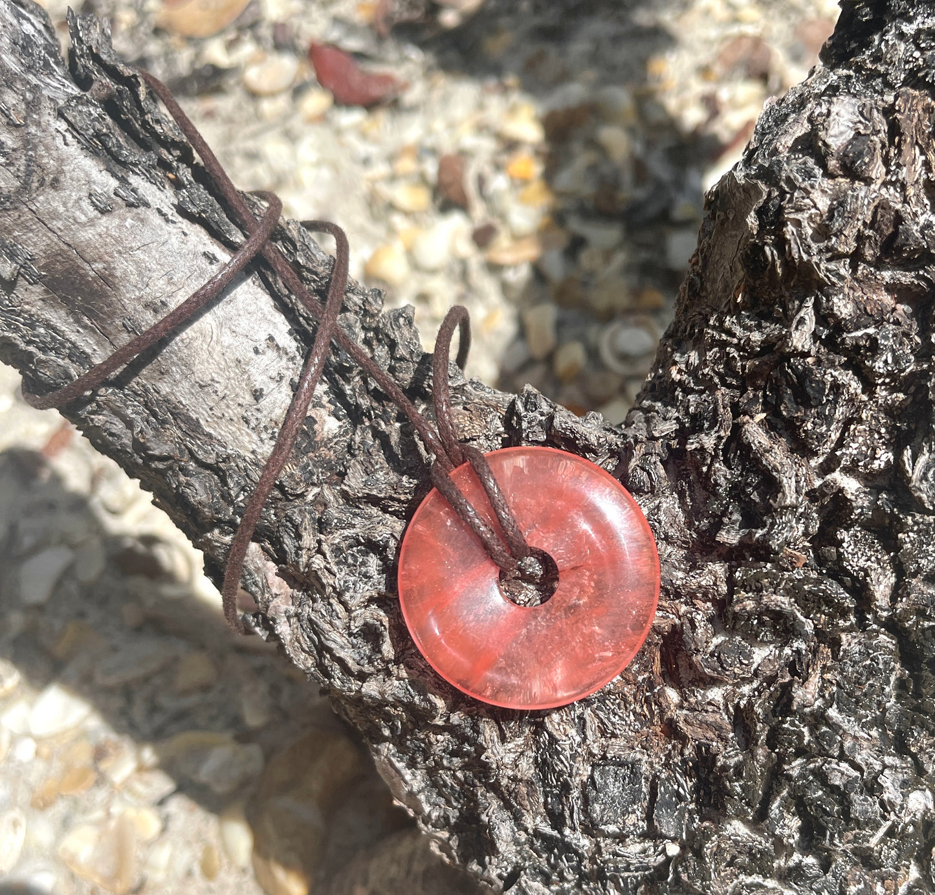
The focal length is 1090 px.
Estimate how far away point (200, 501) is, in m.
0.17
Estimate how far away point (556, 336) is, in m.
0.28
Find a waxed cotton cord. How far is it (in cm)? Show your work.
Position in the image: (308, 379)
Edge pixels: (140, 75), (514, 571)
Apparent span = √((514 − 140)² + (571 − 75)²) = 621 px
Actual span ≈ 9.4 cm
Depth = focal length × actual span / apparent span = 1090 × 9.4 / 621 = 16.5 cm
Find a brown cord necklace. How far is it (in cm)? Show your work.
Position in the image: (462, 510)
Edge pixels: (140, 76), (617, 670)
Apparent span = √((617 − 140)² + (670 − 76)²) = 762 px
Actual span ≈ 11.4 cm
Depth = focal length × actual span / apparent span = 1090 × 11.4 / 762 = 16.3 cm
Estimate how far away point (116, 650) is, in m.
0.24
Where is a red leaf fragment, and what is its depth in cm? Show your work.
Position in the image: (351, 77)
Edge pixels: (308, 56), (392, 98)
Apparent span = √((392 − 308)² + (98 − 56)²) = 94 px
Actual span ≈ 2.4 cm
Depth = focal length × actual span / apparent span = 1090 × 2.4 / 94 = 27.8 cm
